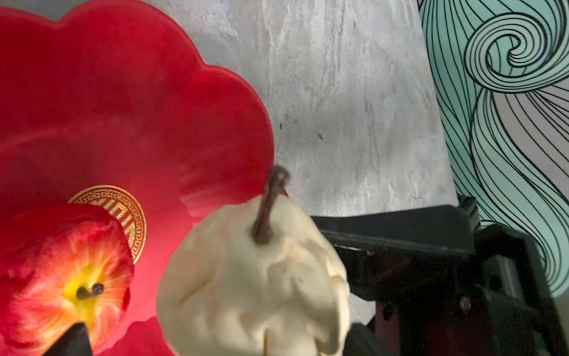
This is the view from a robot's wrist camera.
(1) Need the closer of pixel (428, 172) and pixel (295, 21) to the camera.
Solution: Pixel (295, 21)
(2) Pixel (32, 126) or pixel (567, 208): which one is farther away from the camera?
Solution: Pixel (567, 208)
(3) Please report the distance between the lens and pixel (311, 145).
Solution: ~0.35 m
